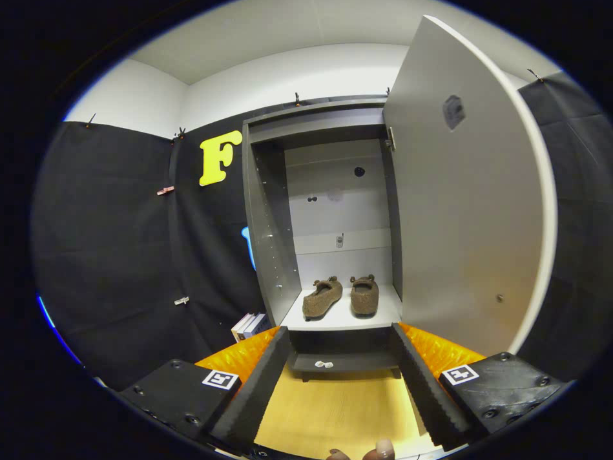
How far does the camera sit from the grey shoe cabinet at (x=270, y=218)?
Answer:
About 58.8cm
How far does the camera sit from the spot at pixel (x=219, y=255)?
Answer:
About 98.5cm
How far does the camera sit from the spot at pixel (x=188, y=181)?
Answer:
About 97.9cm
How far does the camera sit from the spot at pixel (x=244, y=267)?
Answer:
About 97.3cm
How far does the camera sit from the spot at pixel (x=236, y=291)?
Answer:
About 98.8cm
